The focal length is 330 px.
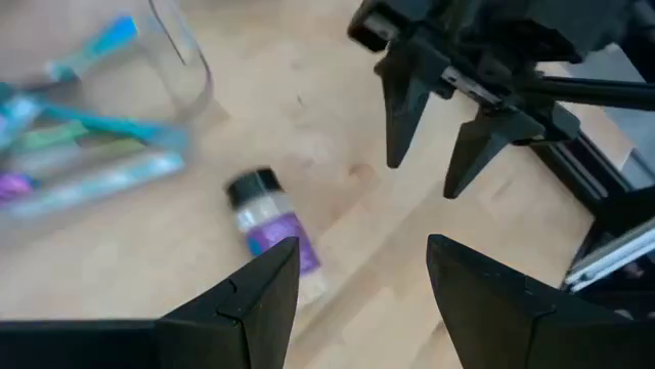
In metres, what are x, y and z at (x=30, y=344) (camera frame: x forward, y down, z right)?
(0.036, 0.017, -0.033)

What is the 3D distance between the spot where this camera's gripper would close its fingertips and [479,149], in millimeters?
172

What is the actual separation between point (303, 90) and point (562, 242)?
35.5 centimetres

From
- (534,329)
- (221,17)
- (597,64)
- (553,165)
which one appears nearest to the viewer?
(534,329)

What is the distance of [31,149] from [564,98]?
50.7cm

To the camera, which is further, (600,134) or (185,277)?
(600,134)

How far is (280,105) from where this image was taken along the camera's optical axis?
335mm

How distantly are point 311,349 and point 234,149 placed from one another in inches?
7.38

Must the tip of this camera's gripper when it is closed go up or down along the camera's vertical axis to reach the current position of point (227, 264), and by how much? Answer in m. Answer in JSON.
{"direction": "down", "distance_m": 0.045}

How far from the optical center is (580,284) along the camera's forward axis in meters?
0.377

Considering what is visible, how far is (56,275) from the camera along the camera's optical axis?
0.237 m

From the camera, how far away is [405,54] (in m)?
0.210

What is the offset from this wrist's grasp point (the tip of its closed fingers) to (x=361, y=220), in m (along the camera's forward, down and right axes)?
(0.215, 0.013, 0.021)

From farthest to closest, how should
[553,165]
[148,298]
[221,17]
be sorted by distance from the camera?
[553,165] > [221,17] > [148,298]

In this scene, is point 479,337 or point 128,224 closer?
point 479,337

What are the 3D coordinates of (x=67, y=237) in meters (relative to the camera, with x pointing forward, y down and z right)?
(0.246, 0.037, -0.197)

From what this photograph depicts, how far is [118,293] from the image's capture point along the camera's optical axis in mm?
245

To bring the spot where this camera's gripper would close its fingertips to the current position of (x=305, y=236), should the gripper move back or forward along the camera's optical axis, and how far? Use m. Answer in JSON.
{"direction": "forward", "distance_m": 0.162}

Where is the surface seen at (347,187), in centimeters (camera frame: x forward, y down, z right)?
(33.0, -0.1, 1.7)

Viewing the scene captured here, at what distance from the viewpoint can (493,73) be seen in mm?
223

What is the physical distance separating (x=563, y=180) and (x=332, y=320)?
355 millimetres

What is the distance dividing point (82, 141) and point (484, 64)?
1.016 feet

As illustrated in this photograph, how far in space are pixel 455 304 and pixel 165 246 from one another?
0.244 meters

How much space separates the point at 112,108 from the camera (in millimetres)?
283

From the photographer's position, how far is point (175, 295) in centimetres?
25.7

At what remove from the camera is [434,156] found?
37.6 cm
